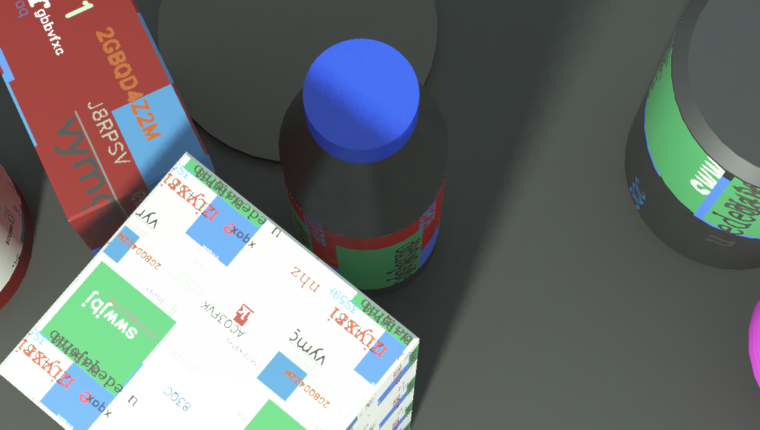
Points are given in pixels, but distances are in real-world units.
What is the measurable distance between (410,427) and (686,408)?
0.093 m

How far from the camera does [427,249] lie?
0.563 metres

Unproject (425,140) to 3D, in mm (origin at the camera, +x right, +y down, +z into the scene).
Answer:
(12, -20, 472)

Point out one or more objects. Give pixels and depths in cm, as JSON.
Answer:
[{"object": "bottle", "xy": [366, 166], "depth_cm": 46.1}]

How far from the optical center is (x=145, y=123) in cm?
43.0

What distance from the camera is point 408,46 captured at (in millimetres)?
605

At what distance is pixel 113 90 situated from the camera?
43.2 cm

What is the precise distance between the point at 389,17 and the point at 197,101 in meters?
0.073

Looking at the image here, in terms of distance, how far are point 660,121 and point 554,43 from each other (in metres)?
0.098

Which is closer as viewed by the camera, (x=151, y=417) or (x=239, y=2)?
(x=151, y=417)

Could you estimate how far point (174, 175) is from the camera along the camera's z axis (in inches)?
15.80

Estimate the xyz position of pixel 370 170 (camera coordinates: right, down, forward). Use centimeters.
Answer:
(-0.3, -1.2, 46.2)

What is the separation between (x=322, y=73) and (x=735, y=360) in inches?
8.27

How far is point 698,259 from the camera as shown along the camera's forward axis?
1.910 ft

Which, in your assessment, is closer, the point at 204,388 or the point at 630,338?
the point at 204,388

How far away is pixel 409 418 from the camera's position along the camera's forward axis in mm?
535

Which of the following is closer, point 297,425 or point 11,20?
point 297,425

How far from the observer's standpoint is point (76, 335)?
393 millimetres
